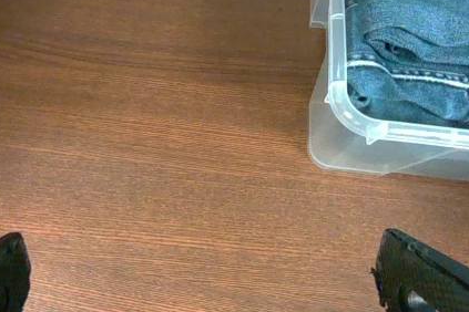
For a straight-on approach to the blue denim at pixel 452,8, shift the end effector one hundred eighty-five millimetres right and thirty-three millimetres up.
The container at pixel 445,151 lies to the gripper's right.
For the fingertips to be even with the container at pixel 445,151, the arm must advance one hundred forty-three millimetres.
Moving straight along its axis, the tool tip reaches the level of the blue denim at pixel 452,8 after two hundred seven millimetres.
